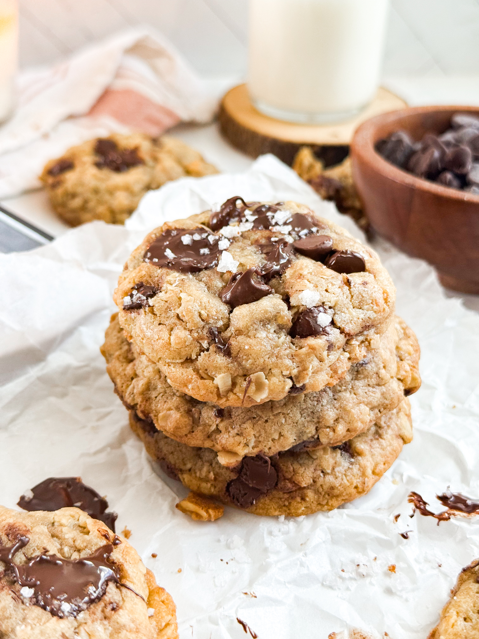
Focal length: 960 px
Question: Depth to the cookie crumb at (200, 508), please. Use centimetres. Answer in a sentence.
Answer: The cookie crumb at (200, 508) sits about 28.2 centimetres away.

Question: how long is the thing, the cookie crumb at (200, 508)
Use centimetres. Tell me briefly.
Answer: 1.4 centimetres, roughly.

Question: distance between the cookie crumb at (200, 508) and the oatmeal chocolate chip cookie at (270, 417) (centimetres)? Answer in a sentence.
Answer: They're about 3.5 centimetres apart.

